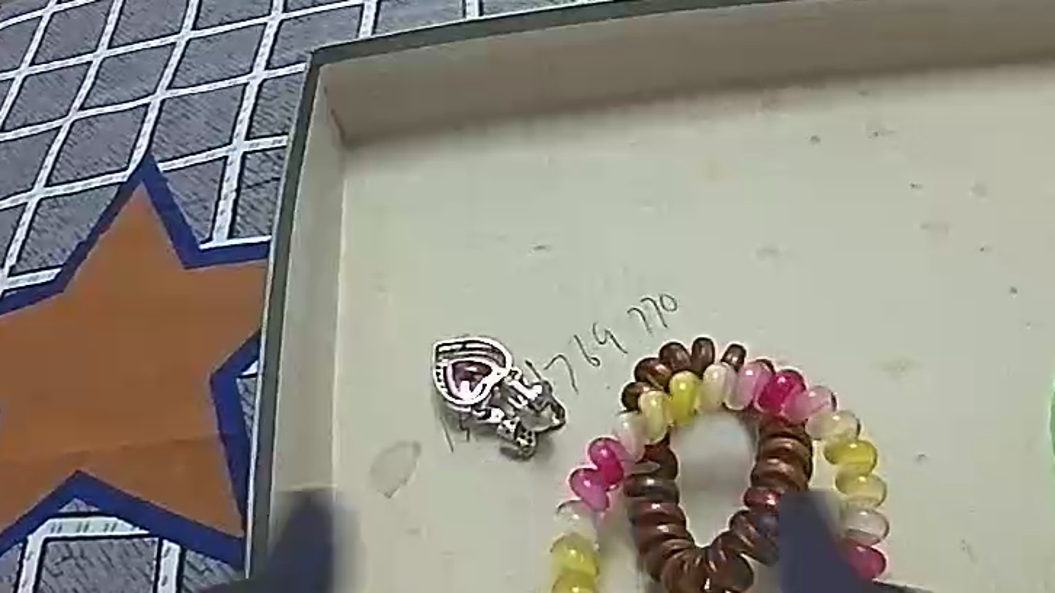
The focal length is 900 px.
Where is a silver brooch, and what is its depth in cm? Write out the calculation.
Position in the image: (493, 394)
Edge pixels: (434, 347), (541, 437)
Apparent span = √((541 - 434)² + (437 - 347)²) = 140 px
Actual span ≈ 3.2 cm
Distance = focal length · actual span / apparent span = 900 · 3.2 / 140 = 20.6 cm
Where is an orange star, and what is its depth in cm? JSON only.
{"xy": [98, 381], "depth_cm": 21.6}
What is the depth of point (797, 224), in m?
0.227
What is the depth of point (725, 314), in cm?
21.1
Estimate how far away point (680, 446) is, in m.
0.188
